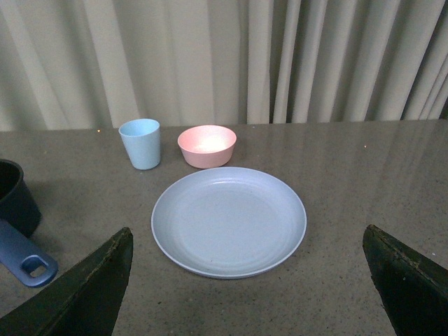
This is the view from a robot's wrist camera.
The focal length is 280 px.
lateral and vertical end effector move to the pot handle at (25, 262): left by 0.20 m, down by 0.14 m
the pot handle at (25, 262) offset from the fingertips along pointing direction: 0.11 m
